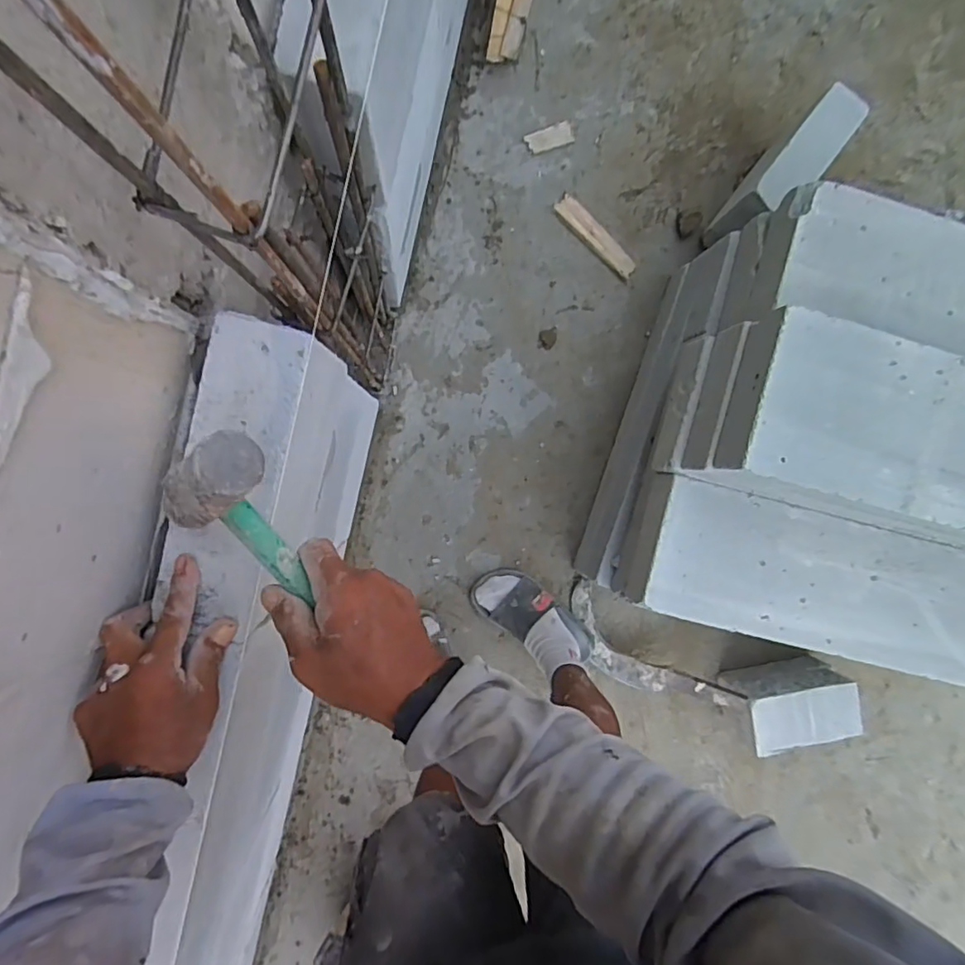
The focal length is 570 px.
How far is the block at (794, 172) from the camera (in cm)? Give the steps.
Opposite edges: (858, 96), (706, 248)
Real span ~ 37.8 cm
Span in the image = sqrt((858 - 706)**2 + (248 - 96)**2) = 215 px
Distance from the camera = focal length * real span / span in the image = 570 * 37.8 / 215 = 100.2 cm
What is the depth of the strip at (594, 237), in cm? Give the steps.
Opposite edges: (559, 200), (632, 273)
Real span ~ 19.6 cm
Span in the image = sqrt((632 - 559)**2 + (273 - 200)**2) = 103 px
Distance from the camera = focal length * real span / span in the image = 570 * 19.6 / 103 = 108.5 cm
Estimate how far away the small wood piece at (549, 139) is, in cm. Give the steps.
Opposite edges: (527, 147), (572, 130)
Real span ~ 9.1 cm
Span in the image = sqrt((572 - 527)**2 + (147 - 130)**2) = 48 px
Distance from the camera = focal length * real span / span in the image = 570 * 9.1 / 48 = 108.1 cm
